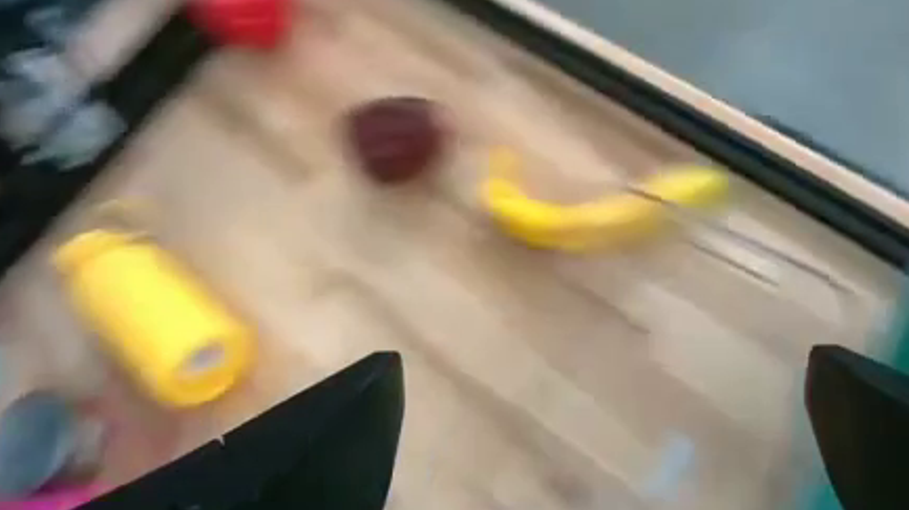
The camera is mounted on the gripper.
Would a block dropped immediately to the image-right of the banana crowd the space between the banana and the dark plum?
no
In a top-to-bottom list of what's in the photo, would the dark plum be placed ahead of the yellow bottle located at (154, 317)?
yes
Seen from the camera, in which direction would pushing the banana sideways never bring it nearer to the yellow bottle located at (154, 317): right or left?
right
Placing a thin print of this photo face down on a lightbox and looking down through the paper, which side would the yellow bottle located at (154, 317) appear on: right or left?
right
